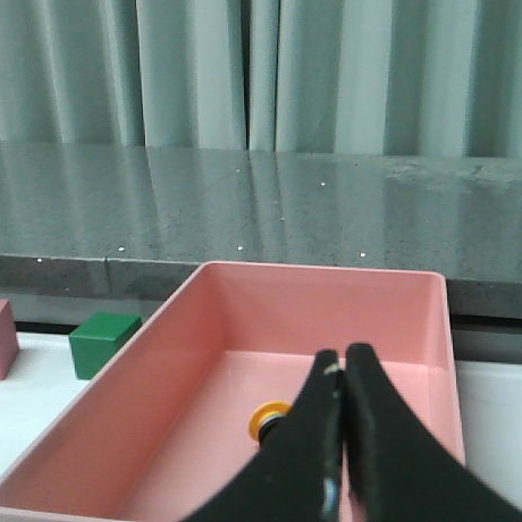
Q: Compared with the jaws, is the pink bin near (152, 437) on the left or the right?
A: left
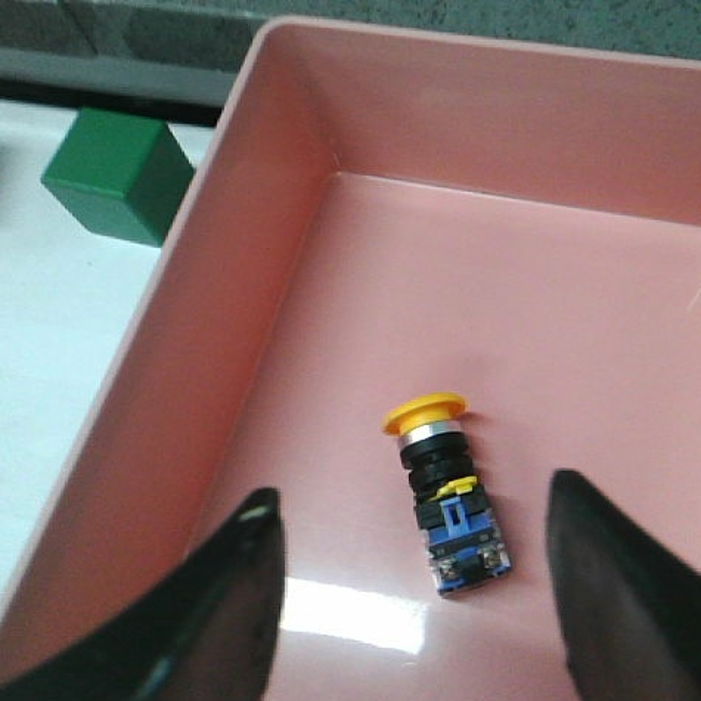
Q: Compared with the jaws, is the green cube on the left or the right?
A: left
